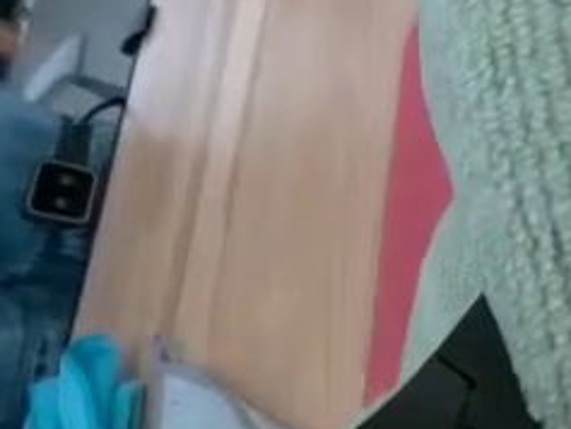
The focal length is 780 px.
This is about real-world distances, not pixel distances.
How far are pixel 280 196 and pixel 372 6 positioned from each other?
10.7cm

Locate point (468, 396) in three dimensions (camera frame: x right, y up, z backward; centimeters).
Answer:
(1.5, -1.5, -6.5)

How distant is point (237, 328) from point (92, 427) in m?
0.116

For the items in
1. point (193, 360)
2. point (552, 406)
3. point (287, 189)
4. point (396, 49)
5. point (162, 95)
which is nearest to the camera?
point (552, 406)

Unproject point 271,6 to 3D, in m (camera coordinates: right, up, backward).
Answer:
(-0.008, 0.128, -0.486)

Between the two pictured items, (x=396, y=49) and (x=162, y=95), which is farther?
(x=162, y=95)

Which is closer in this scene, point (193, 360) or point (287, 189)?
point (287, 189)

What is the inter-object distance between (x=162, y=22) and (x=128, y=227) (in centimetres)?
18.5

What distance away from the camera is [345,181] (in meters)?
0.359

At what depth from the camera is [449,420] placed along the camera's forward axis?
0.204 feet

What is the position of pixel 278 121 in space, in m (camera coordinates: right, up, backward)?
(-0.002, 0.051, -0.433)

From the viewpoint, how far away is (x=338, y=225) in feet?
1.166

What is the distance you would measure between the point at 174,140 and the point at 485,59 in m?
0.506

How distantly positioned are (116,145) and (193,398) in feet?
1.019

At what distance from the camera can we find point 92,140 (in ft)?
2.233

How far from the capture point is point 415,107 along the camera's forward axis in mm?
326

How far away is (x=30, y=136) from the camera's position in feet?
2.370

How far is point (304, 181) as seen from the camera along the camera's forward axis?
0.392m

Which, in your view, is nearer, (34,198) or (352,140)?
(352,140)

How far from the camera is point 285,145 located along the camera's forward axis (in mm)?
419

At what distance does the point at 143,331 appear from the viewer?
0.521 meters

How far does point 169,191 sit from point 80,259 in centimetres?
17.3

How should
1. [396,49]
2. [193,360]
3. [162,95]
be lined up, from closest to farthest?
1. [396,49]
2. [193,360]
3. [162,95]
